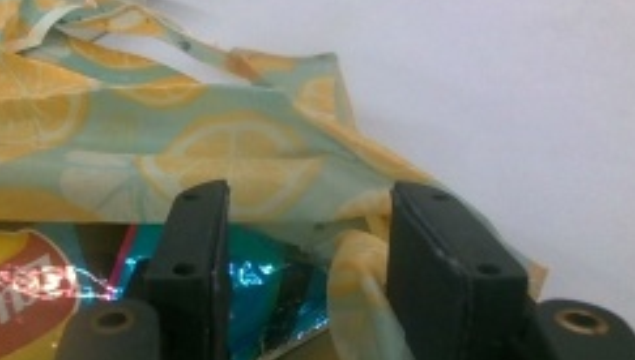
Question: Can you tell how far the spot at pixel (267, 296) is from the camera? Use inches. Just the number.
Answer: 5.1

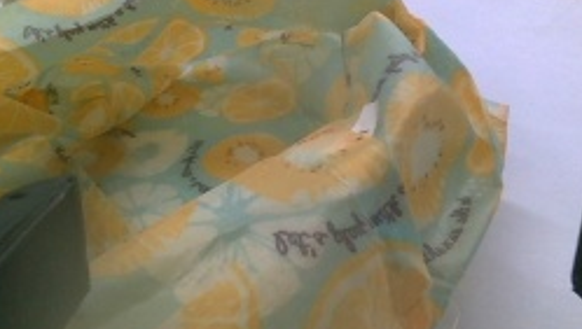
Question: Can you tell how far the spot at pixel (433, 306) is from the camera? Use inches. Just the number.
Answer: 5.5

